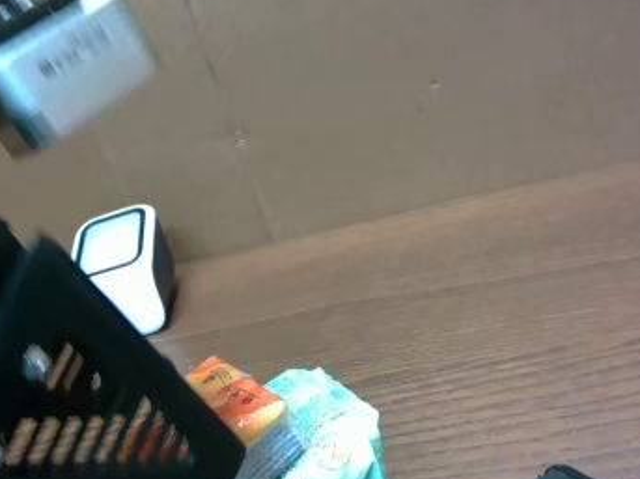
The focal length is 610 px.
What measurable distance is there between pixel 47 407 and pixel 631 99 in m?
0.570

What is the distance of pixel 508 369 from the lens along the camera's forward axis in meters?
0.376

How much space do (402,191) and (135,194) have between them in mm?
281

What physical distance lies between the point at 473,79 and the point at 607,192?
0.150m

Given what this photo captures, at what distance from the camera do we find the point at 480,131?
58.7cm

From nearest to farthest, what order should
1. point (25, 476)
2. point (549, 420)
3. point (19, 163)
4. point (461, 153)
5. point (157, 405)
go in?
point (25, 476), point (157, 405), point (549, 420), point (461, 153), point (19, 163)

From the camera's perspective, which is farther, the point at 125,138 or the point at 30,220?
the point at 30,220

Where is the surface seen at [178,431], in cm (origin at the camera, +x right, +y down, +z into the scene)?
(-3.5, 4.7, 14.4)

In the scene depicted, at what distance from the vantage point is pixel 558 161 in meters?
0.593

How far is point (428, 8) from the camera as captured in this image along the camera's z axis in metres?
0.544

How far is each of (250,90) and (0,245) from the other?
0.486 m

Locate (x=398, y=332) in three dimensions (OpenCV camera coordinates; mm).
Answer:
(54, 67, 440)

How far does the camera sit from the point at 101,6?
5.62 inches

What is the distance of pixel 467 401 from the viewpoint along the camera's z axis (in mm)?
359

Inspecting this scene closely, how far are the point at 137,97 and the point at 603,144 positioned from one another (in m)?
0.440

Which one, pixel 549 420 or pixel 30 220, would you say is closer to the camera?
pixel 549 420

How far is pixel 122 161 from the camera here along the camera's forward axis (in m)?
0.628

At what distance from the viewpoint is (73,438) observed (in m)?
0.128

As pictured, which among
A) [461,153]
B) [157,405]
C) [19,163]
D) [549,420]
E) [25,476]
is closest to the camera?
[25,476]

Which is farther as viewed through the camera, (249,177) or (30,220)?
(30,220)

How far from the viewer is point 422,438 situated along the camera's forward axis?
1.123ft

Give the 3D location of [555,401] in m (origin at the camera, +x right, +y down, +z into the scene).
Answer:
(0.127, 0.089, 0.343)

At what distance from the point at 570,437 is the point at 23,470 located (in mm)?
279
